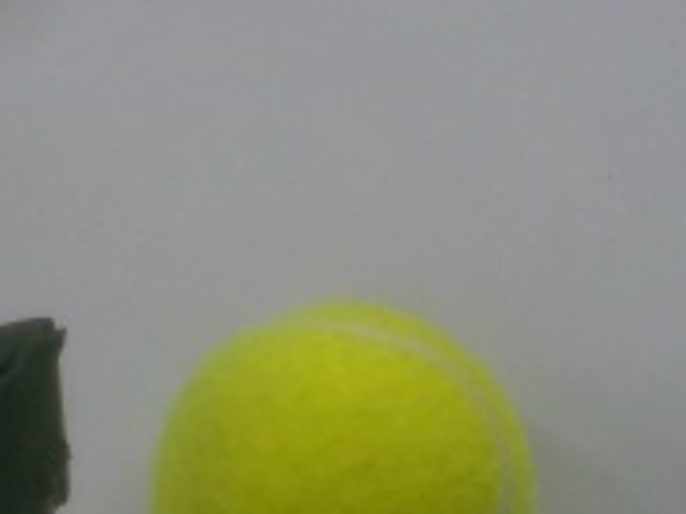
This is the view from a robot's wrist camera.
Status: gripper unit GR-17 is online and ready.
i need the depth for the ball at (343, 492)

0.125m from the camera.

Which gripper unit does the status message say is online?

The status message says gripper unit GR-17 is online.

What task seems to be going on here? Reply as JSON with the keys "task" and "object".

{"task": "probably approaching or picking up a ball", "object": "tennis ball"}

What's the distance to point (84, 351) from the camera position?

Estimated at 0.221m.

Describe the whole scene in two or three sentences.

A fuzzy yellow-green tennis ball with a pale curved seam is partly in view at the bottom of the photo, against a plain grey-white surface. A dark object with a rough edge, possibly part of the gripper, pokes in at the lower left. The picture is slightly blurry and the rest of the view is empty.

Could you tell me how far apart point (452, 190) and point (339, 202) really are?

About 0.036m, straight-line.

If you stretched a string from the ball at (343, 492) straight to point (49, 205), how long would it be?

0.173m or so.

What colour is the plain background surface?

The background surface is a pale grey.

